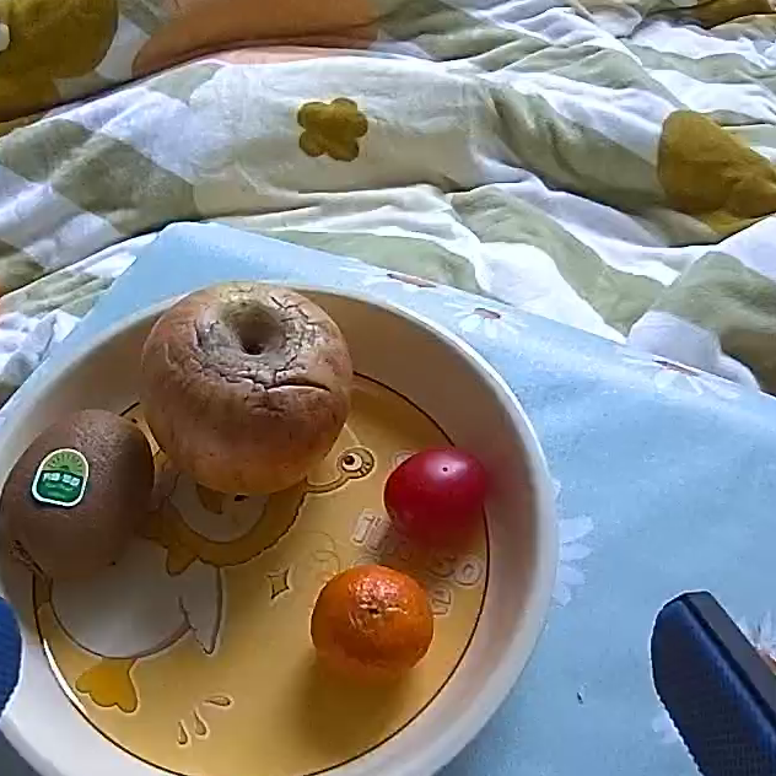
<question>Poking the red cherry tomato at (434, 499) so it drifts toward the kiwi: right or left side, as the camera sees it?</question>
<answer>right</answer>
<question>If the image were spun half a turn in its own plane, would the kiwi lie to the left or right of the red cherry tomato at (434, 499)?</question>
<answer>right</answer>
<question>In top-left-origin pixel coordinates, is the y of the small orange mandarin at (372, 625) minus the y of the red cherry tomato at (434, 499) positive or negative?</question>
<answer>positive</answer>
